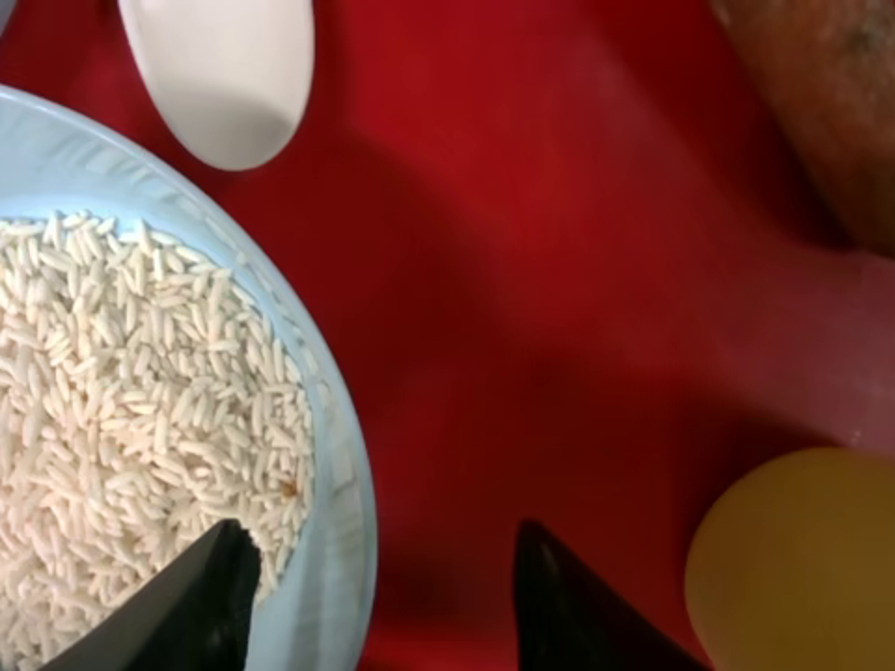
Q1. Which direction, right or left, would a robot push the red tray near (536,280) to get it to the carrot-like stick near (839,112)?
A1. right

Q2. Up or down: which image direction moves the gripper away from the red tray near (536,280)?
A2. down

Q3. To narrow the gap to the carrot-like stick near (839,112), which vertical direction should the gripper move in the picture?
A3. up

